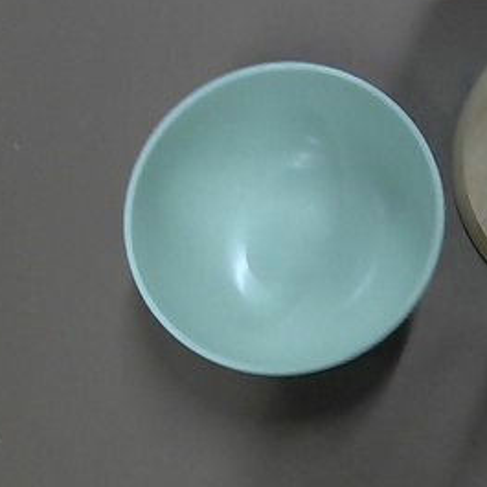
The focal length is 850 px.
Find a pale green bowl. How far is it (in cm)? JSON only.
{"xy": [285, 199], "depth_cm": 40.3}
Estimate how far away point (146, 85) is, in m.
0.426
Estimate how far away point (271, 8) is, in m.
0.425
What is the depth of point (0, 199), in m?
0.424
